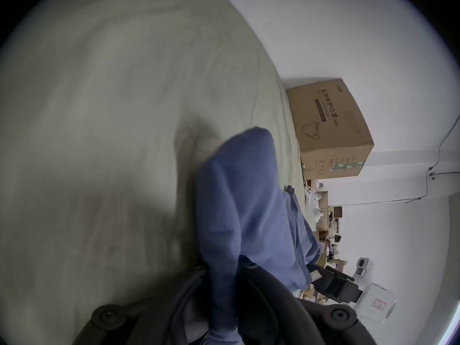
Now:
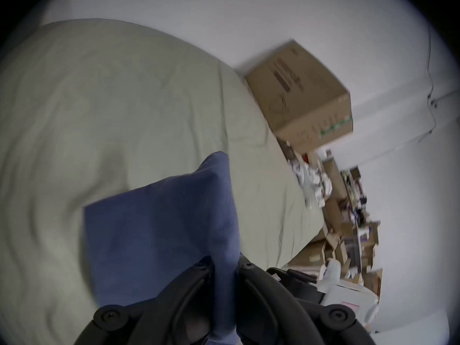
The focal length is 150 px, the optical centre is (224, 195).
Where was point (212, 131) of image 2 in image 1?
[280, 131]
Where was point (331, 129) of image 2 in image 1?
[343, 167]
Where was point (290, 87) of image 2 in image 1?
[326, 119]
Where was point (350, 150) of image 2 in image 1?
[340, 189]
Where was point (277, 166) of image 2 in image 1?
[298, 182]
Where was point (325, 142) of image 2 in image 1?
[332, 176]
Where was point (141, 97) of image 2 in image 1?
[246, 64]
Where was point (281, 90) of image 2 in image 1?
[317, 118]
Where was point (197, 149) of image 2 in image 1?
[276, 142]
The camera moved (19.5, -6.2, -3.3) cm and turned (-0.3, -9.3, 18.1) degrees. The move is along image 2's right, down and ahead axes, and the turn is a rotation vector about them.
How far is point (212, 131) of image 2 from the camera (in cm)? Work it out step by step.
Match in image 1: (280, 131)
Lens distortion: too large to triangulate
Depth by eye ≈ 40.8 cm
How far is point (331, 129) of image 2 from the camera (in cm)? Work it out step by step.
Match in image 1: (343, 167)
Lens distortion: too large to triangulate
Depth by eye ≈ 75.0 cm
